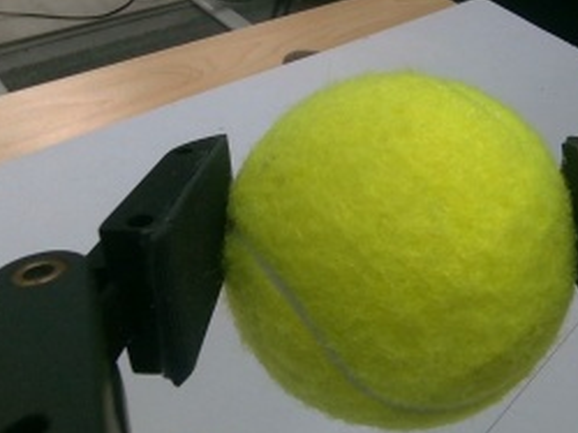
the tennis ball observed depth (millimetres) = 82
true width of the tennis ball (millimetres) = 68
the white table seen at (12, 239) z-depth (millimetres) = 261
